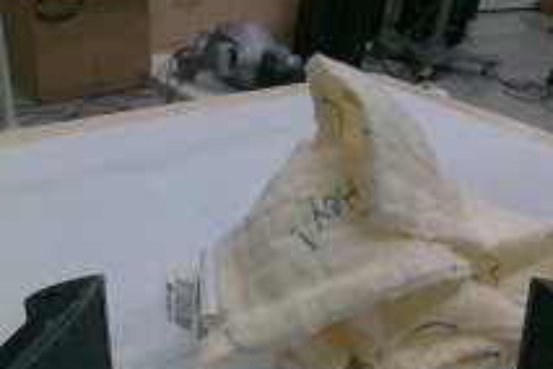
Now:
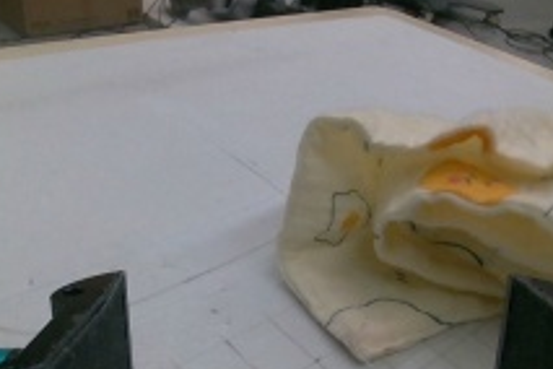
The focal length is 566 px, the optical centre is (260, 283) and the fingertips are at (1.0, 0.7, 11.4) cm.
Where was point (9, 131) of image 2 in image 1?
[21, 214]
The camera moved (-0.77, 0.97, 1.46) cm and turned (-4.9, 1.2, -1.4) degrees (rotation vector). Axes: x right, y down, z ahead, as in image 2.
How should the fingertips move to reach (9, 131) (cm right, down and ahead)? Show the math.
In image 1: (21, 214)
Lens distortion: small
Corrected for the turn = (21, 214) rotated by (4.9, -1.2, 1.4) degrees = (6, 157)
Shift in y = 157 - 131 = 26 px
Pixels from centre = 157 - 283 = -126 px
Depth = (focal length · move down - pixels from centre · move ahead) / shift = (566 · 0.97 - (-126) · 1.46) / 26 = (549.02 - (-183.96)) / 26 = 732.98 / 26 = 28.2 cm
Right of the camera = (x - centre x) · depth / focal length = (9 - 260) · 28.2 / 566 = -12.5 cm
Down from the camera = (y - centre y) · depth / focal length = (131 - 283) · 28.2 / 566 = -7.6 cm
Offset = (right, down, depth) - fingertips = (-12.5, -7.6, 28.2) - (1.0, 0.7, 11.4) = (-13.5, -8.3, 16.8) cm
Is that point where the fingertips would close? no
